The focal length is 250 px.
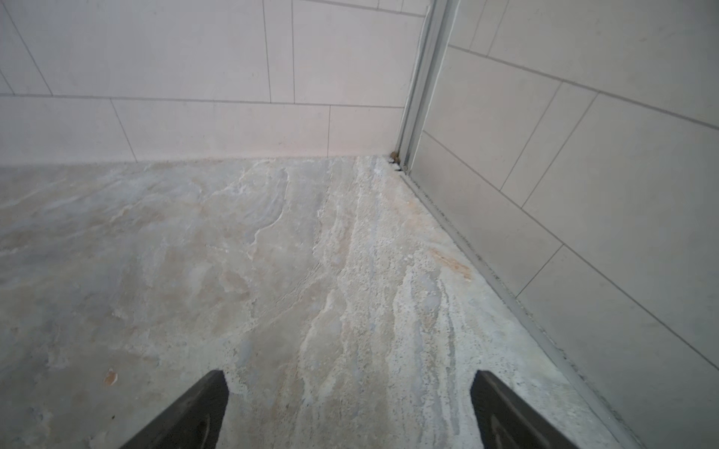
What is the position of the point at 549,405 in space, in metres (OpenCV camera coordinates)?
(0.158, 0.118, 0.195)

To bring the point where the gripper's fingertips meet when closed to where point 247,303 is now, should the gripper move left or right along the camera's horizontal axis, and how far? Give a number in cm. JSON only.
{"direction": "left", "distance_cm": 8.7}

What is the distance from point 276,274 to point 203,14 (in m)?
0.330

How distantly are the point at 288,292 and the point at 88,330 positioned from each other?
0.153 meters

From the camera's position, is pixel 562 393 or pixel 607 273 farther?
pixel 607 273

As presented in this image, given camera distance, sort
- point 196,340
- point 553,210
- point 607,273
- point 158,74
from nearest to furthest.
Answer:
1. point 196,340
2. point 607,273
3. point 553,210
4. point 158,74

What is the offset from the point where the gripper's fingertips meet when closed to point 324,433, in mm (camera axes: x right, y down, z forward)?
(-13, 67, 72)

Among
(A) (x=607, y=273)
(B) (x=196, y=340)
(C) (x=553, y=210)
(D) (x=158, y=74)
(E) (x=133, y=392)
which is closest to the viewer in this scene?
(E) (x=133, y=392)

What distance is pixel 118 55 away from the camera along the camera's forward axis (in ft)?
1.059

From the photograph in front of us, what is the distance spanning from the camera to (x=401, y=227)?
329mm

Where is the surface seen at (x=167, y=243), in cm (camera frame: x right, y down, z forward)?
(-18.8, 0.1, 26.5)

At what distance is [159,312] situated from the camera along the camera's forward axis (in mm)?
211

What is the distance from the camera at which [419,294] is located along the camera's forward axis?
0.256 m

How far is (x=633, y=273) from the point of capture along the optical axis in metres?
0.222

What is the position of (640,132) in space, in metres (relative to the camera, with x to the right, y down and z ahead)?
(0.245, -0.086, 0.211)

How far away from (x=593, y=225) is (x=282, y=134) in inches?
17.01

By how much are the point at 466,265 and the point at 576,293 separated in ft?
0.356

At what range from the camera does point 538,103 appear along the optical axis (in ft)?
0.921

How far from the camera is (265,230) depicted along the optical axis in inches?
11.67

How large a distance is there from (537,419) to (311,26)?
45.5 centimetres

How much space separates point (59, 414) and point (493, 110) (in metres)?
0.489

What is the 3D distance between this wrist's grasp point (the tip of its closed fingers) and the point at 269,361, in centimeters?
12.1

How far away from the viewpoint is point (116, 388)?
17.0 cm

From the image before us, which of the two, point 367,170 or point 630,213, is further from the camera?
point 367,170

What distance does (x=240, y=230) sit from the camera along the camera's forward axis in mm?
293

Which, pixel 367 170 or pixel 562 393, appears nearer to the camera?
pixel 562 393

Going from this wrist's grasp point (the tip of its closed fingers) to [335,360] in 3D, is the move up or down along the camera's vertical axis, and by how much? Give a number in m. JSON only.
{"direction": "down", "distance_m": 0.038}
